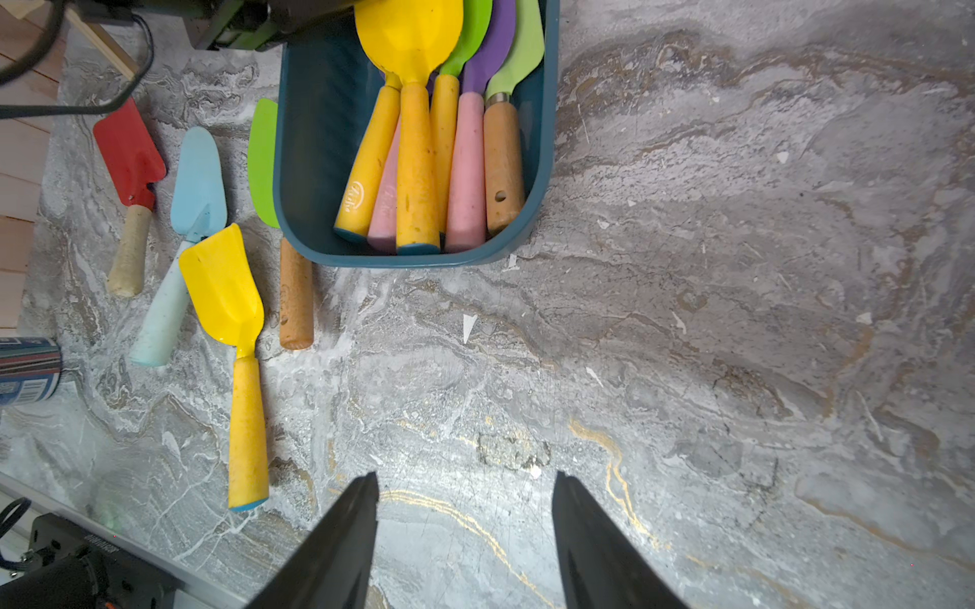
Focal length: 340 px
<question>Would a leftward move of the gripper carry it toward the cork-brown handle at <502, 140>? Write 1 for yes and 0 for no.</question>
<answer>0</answer>
<question>Based on the image, should the gripper go left or right to approach the pale blue trowel?</question>
<answer>Left</answer>
<question>If the yellow handle at <248, 442> were slid to the cork-brown handle at <502, 140>, which way would it move in the image, down or up?</question>
<answer>Up</answer>
<question>Left or right: which way does the cork-brown handle at <502, 140> travel to reach the yellow shovel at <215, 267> in this shot?</question>
<answer>Left</answer>
